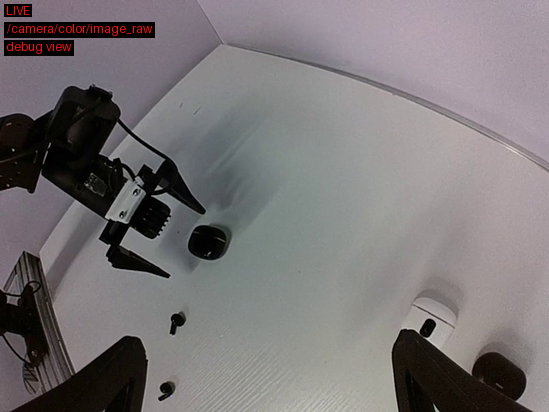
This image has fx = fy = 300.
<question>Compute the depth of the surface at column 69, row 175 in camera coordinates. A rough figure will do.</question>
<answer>28 centimetres.</answer>
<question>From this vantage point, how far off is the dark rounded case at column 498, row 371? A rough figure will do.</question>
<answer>19 centimetres.</answer>
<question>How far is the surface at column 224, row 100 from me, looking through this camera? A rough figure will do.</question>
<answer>54 centimetres.</answer>
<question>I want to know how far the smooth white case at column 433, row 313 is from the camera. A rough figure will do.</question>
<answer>25 centimetres.</answer>
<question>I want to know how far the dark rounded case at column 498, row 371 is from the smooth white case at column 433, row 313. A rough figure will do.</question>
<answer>10 centimetres.</answer>
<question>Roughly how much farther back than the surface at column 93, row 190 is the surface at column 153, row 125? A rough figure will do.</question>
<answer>31 centimetres.</answer>
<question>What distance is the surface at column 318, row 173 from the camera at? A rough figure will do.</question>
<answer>39 centimetres.</answer>
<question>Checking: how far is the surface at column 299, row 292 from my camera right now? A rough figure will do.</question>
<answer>33 centimetres.</answer>
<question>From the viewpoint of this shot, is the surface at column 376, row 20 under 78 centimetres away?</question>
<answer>Yes.</answer>
